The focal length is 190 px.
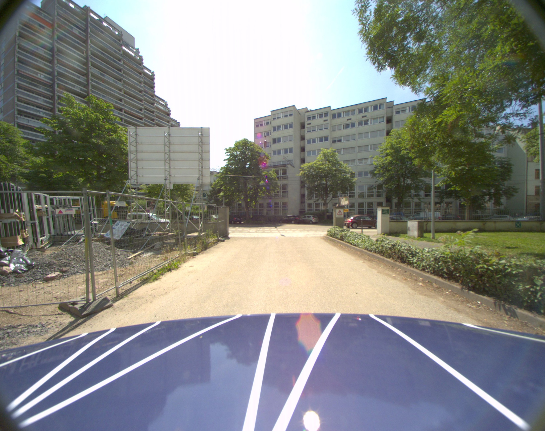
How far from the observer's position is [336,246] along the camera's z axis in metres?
9.17

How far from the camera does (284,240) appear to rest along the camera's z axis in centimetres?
1175

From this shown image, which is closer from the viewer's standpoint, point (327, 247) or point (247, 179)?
point (327, 247)

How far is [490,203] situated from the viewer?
39954mm

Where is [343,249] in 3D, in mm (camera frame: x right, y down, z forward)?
(3084, 1389, 8497)

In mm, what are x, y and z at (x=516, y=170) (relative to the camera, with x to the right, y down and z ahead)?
(51821, -9986, 40884)

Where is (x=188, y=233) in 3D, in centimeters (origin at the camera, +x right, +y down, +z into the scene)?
(-540, 100, 1220)

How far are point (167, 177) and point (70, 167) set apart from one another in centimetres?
989

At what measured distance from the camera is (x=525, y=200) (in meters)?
39.8

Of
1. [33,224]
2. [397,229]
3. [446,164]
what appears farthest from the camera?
[397,229]

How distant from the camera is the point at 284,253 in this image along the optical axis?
26.1 ft

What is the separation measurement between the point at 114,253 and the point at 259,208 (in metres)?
35.5

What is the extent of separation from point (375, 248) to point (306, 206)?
3936 cm

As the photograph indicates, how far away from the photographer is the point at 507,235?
11.4 m

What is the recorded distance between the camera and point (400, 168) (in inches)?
1226

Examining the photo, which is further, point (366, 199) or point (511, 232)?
point (366, 199)

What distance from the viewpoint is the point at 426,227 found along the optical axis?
495 inches

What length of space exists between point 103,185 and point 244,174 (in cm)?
1751

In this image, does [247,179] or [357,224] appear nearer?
[357,224]

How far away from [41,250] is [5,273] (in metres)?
5.02

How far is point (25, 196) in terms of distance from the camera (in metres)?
7.50

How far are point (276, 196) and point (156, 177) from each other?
2969 centimetres

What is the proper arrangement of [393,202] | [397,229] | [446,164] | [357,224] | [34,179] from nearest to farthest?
[446,164] → [397,229] → [357,224] → [34,179] → [393,202]
